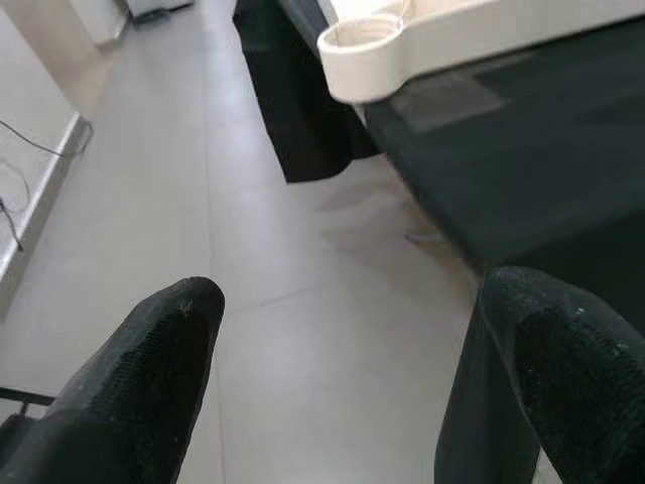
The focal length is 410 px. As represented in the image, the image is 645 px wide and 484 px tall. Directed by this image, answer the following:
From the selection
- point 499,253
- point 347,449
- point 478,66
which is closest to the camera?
point 499,253

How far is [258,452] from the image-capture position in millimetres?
820

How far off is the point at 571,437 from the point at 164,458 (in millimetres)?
67

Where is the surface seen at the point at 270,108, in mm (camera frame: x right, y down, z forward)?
(-119, -301, 913)

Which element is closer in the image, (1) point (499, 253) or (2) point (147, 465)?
(2) point (147, 465)

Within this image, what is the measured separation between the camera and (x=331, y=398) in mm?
856

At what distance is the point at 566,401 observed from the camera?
68mm

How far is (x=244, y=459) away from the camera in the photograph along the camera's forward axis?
81.7 cm

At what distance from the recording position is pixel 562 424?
0.069m

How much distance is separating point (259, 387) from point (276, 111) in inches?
24.07

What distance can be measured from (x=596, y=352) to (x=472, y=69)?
0.268 m

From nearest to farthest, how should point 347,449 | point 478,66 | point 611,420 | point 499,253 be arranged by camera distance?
point 611,420
point 499,253
point 478,66
point 347,449

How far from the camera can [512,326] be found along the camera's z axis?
0.083 meters

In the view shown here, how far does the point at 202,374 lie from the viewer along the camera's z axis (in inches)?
3.41

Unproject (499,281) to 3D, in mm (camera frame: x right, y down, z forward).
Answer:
(40, 9, 93)

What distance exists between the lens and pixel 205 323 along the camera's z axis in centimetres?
8.9

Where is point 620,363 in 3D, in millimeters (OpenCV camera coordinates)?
(45, 18, 61)

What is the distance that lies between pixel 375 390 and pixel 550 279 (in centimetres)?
82.0

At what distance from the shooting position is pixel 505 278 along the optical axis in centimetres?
9.2

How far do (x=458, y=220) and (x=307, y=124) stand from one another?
753mm

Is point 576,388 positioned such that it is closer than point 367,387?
Yes

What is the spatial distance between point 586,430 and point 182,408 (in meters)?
0.068

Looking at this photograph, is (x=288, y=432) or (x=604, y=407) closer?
(x=604, y=407)
